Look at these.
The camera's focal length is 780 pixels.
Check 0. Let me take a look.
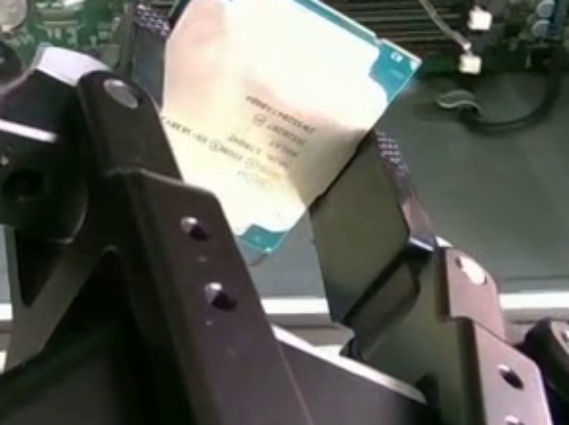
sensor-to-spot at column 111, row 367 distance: 7.4 cm
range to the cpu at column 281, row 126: 15.1 cm
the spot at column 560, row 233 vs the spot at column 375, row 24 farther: the spot at column 375, row 24
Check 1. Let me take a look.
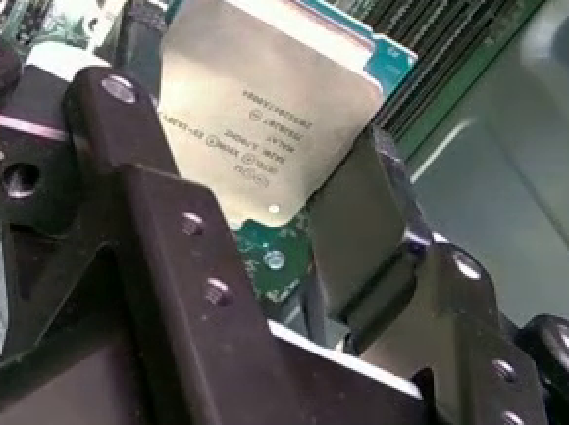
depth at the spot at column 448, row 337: 10.4 cm
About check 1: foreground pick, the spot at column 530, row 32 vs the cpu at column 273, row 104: the cpu at column 273, row 104
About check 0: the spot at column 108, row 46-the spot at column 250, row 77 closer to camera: the spot at column 250, row 77
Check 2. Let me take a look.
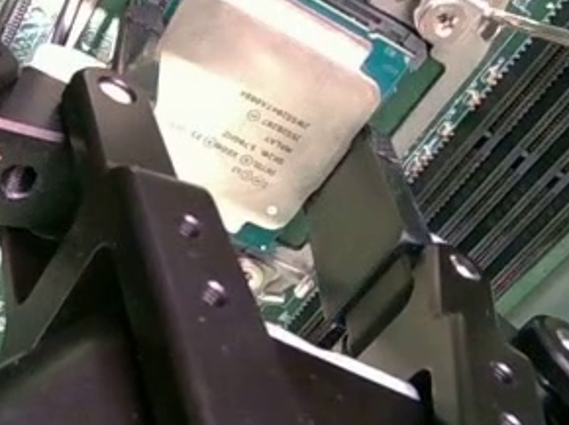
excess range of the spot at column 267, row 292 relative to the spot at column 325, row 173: 2.7 cm
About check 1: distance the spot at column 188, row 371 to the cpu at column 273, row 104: 8.6 cm
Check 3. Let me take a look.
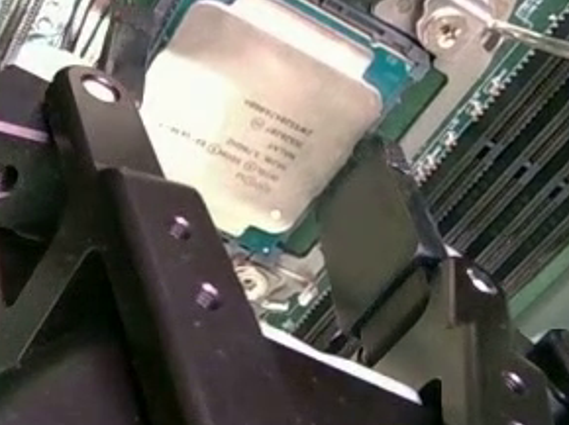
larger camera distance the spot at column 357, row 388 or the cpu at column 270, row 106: the cpu at column 270, row 106
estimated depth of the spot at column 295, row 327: 19.4 cm
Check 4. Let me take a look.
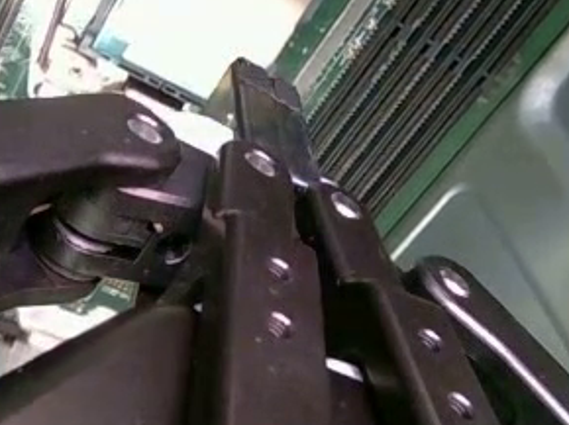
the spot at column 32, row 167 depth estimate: 9.1 cm
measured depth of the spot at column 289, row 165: 13.3 cm
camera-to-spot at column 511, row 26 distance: 22.1 cm
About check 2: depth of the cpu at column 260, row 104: 14.5 cm
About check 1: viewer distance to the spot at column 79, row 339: 7.3 cm
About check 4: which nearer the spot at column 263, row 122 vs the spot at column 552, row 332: the spot at column 263, row 122
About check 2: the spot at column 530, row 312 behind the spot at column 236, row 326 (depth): 11.9 cm
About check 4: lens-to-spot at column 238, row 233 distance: 9.8 cm
